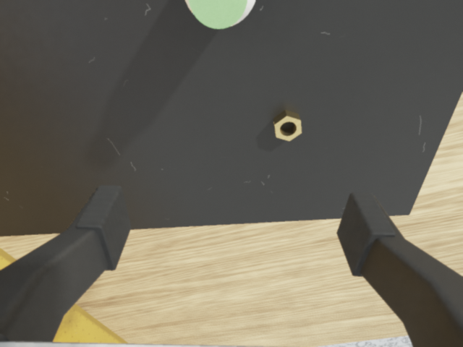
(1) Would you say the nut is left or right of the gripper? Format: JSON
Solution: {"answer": "right"}
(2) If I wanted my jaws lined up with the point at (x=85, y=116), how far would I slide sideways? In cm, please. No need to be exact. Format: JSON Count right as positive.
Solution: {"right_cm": -15}
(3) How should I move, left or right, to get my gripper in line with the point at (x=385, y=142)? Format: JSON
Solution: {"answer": "right"}
